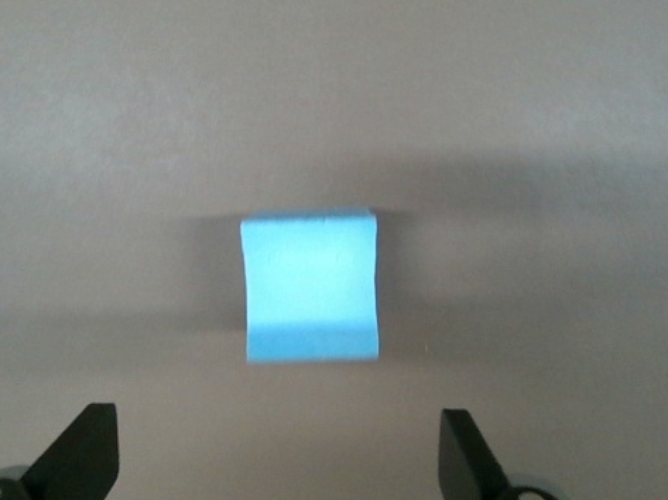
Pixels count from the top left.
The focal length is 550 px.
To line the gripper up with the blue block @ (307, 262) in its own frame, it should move 0.007 metres right and 0.044 metres up.
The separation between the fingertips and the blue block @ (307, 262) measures 0.083 metres.
